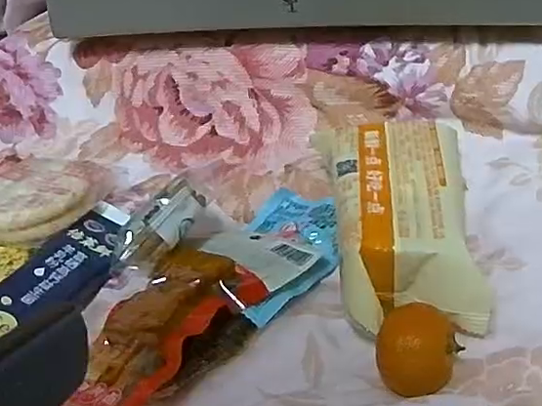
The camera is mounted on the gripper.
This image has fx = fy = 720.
<question>Laying a cloth over one half of the frame, left or right, which half leaves the small orange fruit near (413, 362) uncovered?</question>
<answer>Left.</answer>
<question>Suppose a half-photo thumbnail must exclude the small orange fruit near (413, 362). Which half, right or left, should it show?</question>
<answer>Left.</answer>
